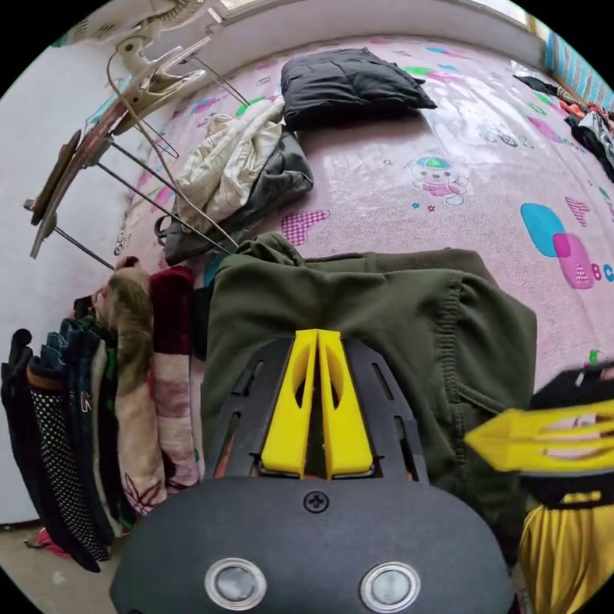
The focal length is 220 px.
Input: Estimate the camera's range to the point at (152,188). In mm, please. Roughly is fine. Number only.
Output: 690
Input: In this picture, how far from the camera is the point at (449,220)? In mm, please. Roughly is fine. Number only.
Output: 380
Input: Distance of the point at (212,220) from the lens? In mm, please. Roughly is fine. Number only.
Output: 447
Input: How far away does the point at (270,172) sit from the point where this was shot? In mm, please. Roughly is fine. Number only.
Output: 424
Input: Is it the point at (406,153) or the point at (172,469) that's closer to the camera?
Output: point at (172,469)
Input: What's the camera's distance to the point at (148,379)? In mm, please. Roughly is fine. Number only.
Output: 328
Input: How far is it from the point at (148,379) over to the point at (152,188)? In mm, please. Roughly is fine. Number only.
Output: 790
